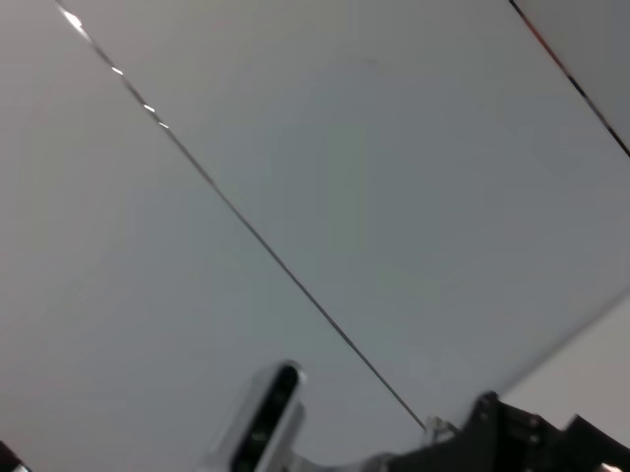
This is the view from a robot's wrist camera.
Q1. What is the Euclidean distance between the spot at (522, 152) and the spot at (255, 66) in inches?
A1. 13.3

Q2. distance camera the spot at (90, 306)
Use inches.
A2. 28.4

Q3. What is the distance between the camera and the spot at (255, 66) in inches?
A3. 27.5

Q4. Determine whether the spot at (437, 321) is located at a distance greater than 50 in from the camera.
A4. no

